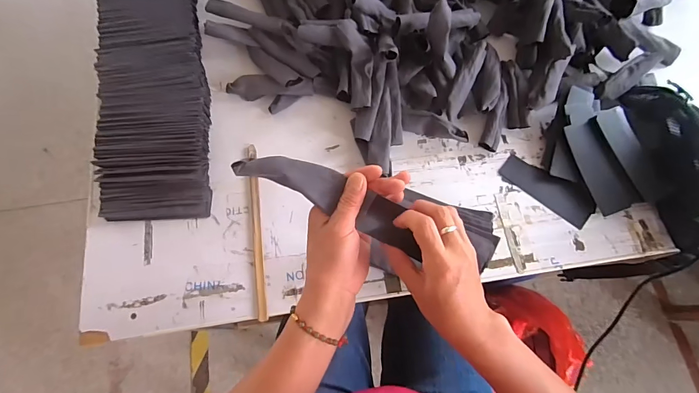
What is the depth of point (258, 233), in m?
0.555
